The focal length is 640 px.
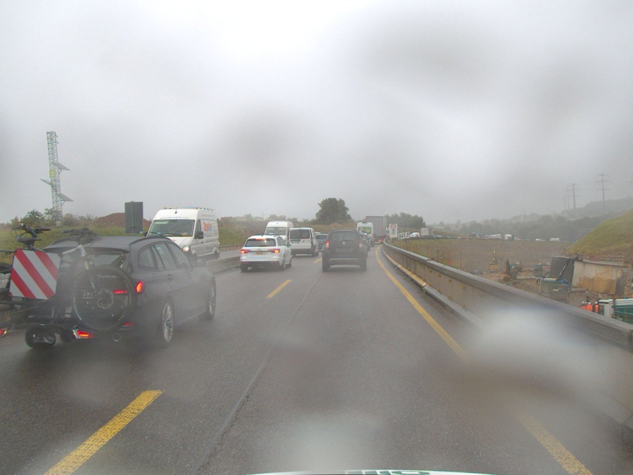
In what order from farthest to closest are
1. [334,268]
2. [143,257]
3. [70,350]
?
[334,268]
[143,257]
[70,350]

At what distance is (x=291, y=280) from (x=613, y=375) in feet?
52.2

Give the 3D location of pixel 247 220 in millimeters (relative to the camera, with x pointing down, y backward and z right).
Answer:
(-643, -25265, -2687)

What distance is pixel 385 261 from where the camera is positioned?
3093 cm

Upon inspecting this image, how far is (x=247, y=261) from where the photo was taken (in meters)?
25.2

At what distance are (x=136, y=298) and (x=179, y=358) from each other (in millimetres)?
1237

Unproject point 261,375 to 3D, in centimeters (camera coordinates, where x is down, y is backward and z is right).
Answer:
(145, -710, -60)

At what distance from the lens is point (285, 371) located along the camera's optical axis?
7.25m

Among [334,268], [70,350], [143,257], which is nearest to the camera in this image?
[70,350]

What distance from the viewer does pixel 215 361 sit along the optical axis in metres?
7.79

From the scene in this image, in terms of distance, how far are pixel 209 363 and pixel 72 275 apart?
72.0 inches

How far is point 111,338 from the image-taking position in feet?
23.6

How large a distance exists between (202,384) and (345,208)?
24364mm

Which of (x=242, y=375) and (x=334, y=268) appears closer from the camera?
(x=242, y=375)

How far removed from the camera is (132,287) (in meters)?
7.40

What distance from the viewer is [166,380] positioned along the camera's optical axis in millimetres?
7050

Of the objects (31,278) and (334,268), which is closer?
(31,278)

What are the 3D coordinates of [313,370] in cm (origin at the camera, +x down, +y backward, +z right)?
(144, -725, -3)

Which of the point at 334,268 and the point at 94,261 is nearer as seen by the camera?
the point at 94,261

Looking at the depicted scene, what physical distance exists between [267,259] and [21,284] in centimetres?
1858

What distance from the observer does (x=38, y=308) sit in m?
6.73

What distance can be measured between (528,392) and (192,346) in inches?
175

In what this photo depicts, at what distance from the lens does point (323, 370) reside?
7366 mm
